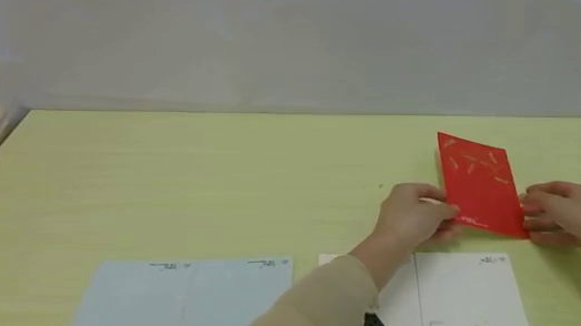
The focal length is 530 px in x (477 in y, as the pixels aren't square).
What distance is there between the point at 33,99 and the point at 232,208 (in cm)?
32.1

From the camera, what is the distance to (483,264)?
0.519 m

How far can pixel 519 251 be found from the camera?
1.715ft

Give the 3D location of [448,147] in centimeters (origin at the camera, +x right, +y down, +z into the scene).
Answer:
(18.1, -1.9, 59.2)

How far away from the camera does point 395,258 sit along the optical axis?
44.8 centimetres

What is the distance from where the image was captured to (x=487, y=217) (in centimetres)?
53.4

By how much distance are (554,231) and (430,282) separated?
0.480 ft

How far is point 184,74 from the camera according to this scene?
644 mm

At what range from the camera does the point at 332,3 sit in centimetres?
56.4

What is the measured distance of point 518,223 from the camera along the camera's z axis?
54.0 cm

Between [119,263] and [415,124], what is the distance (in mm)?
357

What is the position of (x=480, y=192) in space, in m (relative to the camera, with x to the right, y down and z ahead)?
(0.204, 0.036, 0.557)

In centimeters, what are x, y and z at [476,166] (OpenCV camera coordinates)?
(20.9, 0.6, 58.2)

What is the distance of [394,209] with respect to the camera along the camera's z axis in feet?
1.565

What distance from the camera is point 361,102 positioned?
0.627 meters

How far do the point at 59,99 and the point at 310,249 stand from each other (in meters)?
0.387
